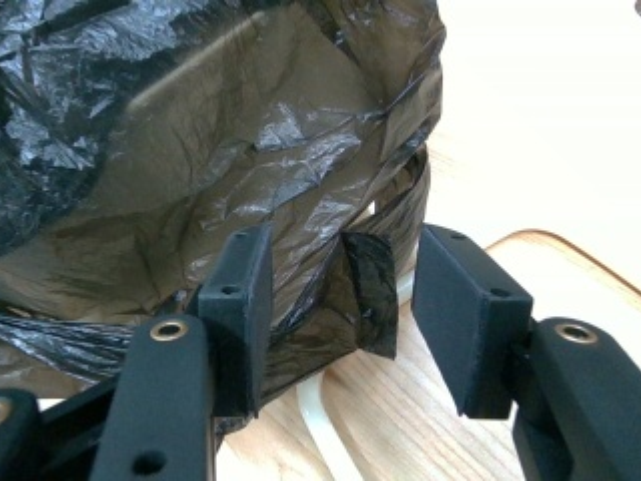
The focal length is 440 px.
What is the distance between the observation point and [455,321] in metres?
0.082

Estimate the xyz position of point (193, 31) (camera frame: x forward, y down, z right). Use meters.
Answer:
(0.099, -0.049, -0.030)

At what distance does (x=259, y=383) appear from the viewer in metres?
0.081

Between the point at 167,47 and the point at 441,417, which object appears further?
the point at 441,417

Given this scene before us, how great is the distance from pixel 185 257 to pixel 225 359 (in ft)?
0.218

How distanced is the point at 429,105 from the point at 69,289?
12.6cm

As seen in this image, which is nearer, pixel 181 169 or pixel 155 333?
pixel 155 333

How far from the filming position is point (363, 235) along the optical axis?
0.145 metres

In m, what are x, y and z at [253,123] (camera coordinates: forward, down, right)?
(0.125, -0.034, -0.020)

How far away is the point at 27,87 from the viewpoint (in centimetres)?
9.0

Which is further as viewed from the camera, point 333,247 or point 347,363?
point 347,363

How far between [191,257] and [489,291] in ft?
0.301

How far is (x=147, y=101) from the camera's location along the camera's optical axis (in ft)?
0.318

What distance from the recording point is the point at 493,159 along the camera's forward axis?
25.9 cm

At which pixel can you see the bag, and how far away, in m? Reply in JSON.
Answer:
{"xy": [127, 131], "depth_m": 0.097}

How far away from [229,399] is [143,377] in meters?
0.021

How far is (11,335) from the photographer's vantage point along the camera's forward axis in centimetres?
11.0

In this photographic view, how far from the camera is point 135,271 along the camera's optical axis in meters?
0.122
